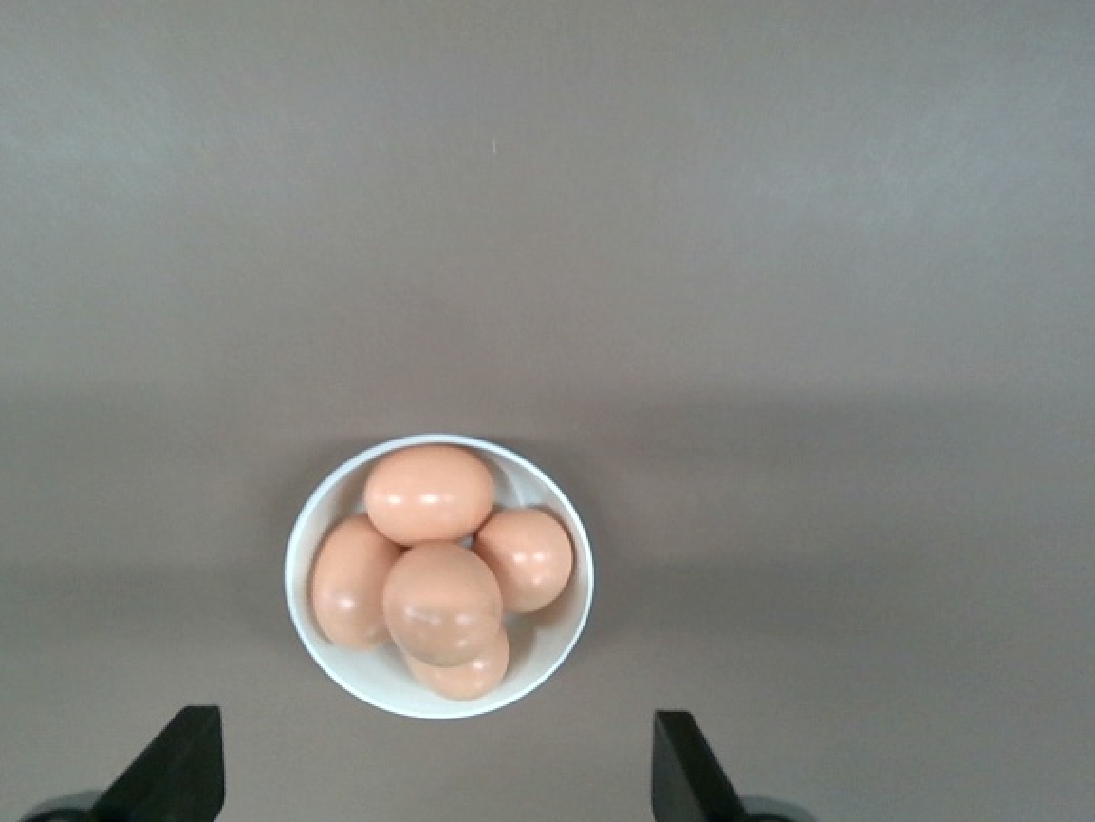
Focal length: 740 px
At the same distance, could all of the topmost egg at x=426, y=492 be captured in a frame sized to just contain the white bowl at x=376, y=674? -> yes
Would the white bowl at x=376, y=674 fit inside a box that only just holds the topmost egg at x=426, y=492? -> no
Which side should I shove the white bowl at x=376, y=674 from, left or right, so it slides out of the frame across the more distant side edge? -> left
